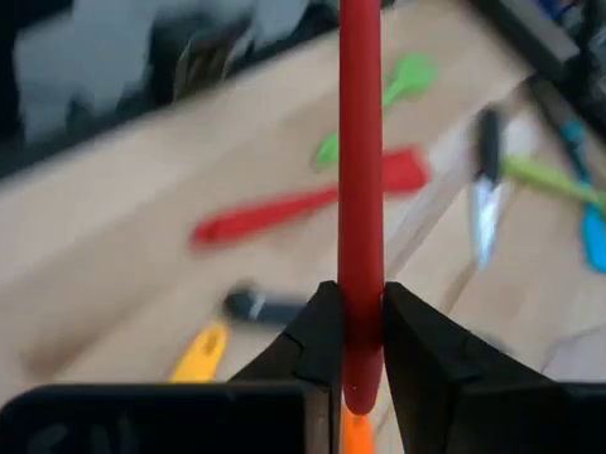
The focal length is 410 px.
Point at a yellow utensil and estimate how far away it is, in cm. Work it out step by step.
Position in the image: (195, 371)
Edges: (190, 347), (216, 365)
Span in the image = √((216 - 190)² + (365 - 347)²) = 32 px
Real span ≈ 1.6 cm
Depth = focal length · real span / span in the image = 410 · 1.6 / 32 = 20.5 cm
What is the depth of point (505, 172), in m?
0.400
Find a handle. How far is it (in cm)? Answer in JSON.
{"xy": [239, 222], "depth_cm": 24.4}
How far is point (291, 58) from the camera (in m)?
0.341
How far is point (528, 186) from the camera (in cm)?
40.7
